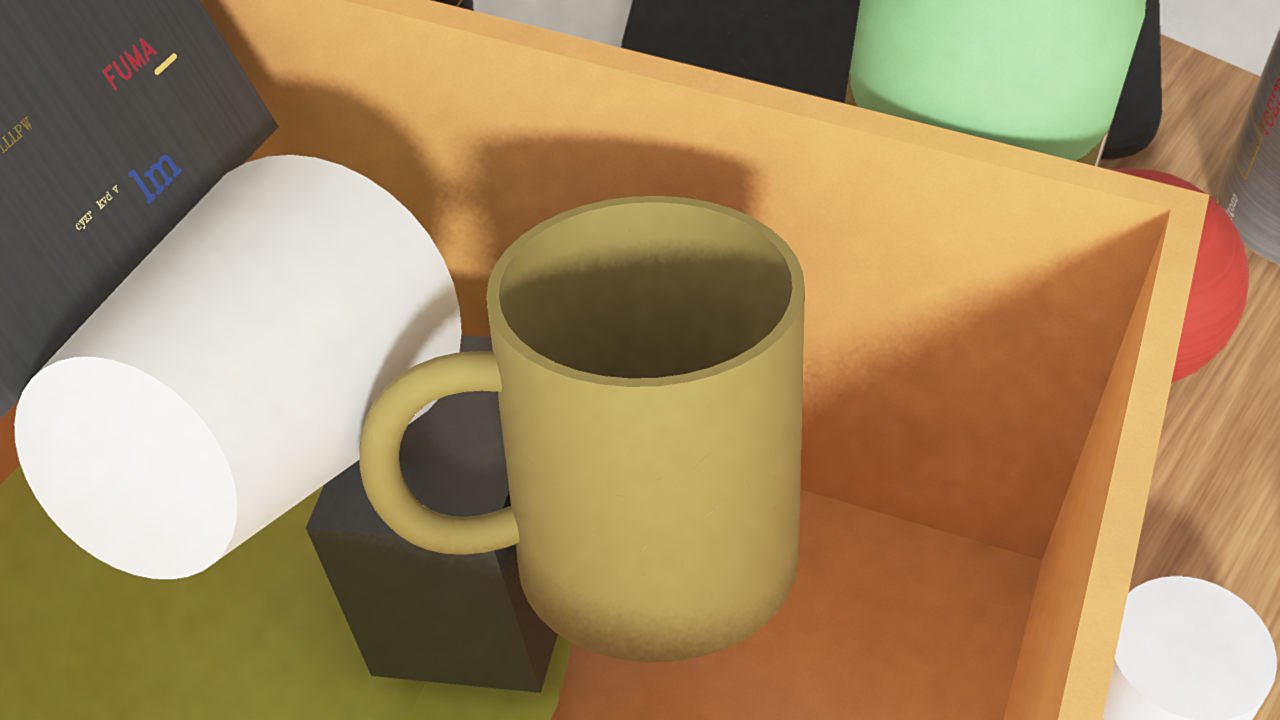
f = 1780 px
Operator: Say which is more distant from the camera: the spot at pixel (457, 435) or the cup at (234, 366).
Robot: spot at pixel (457, 435)
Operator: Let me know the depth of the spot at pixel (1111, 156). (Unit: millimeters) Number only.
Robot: 702
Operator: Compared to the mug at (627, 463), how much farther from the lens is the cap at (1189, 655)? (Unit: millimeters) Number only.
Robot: 119
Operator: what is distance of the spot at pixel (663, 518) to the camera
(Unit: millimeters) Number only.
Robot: 427
